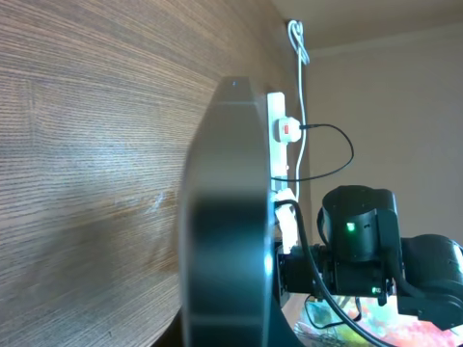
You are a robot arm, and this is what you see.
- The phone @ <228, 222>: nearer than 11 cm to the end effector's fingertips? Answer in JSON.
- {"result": true}
